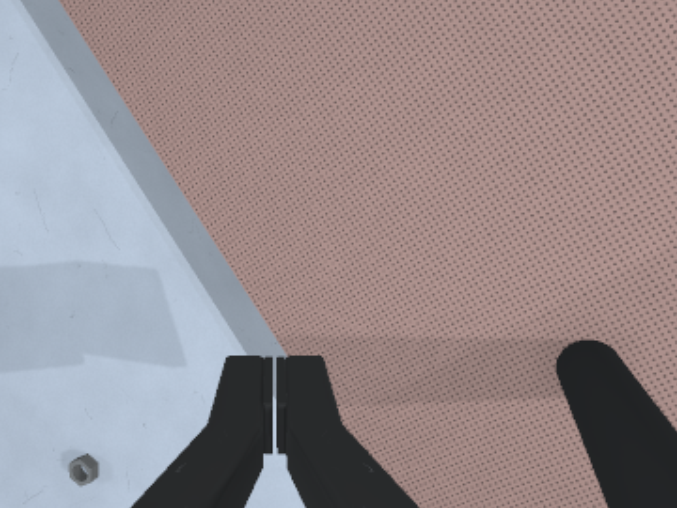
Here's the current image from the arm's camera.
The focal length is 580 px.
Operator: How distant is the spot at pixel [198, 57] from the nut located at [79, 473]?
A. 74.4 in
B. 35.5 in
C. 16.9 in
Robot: B. 35.5 in
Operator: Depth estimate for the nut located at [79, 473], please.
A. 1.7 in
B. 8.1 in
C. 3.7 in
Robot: B. 8.1 in
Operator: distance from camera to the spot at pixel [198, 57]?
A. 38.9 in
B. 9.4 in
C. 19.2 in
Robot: A. 38.9 in
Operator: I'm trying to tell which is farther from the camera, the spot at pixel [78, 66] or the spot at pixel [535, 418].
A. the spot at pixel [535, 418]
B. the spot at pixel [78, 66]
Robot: A. the spot at pixel [535, 418]
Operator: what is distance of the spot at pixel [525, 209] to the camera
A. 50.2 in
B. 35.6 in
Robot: B. 35.6 in
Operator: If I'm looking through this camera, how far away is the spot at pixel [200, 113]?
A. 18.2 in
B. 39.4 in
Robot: B. 39.4 in
